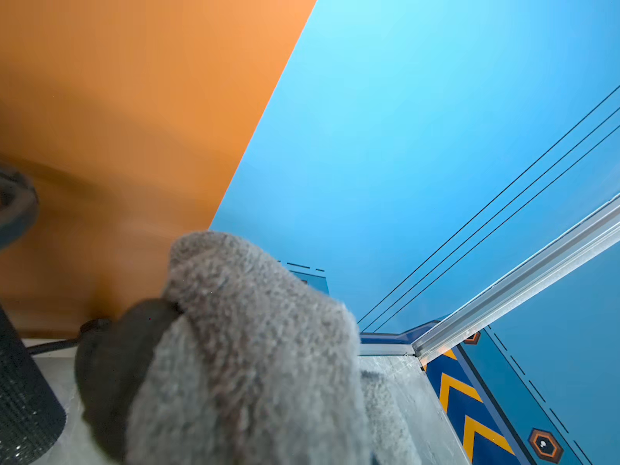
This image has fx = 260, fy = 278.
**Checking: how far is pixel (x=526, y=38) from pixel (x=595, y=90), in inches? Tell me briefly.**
~5.2 in

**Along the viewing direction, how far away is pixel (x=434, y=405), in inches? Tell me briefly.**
Roughly 20.6 in from the viewpoint.

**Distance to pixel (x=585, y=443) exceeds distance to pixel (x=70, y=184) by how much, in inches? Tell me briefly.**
Close to 9.3 in.

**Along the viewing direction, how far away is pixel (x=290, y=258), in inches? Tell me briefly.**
Roughly 12.2 in.

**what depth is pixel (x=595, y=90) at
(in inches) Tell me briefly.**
10.5 in, roughly.

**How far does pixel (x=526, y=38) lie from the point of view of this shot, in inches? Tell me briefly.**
I'd say 8.2 in.

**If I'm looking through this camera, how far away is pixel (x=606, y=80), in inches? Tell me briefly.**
Looks like 10.3 in.

